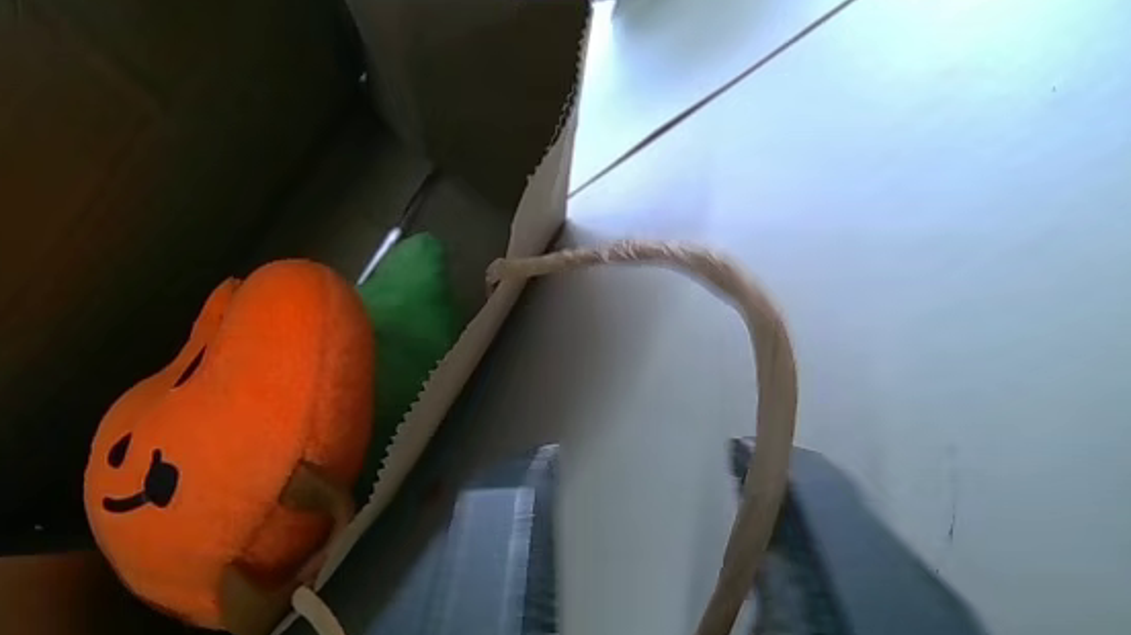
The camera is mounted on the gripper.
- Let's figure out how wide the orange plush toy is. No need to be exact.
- 93 millimetres
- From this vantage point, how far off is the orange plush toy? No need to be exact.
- Close to 194 millimetres.
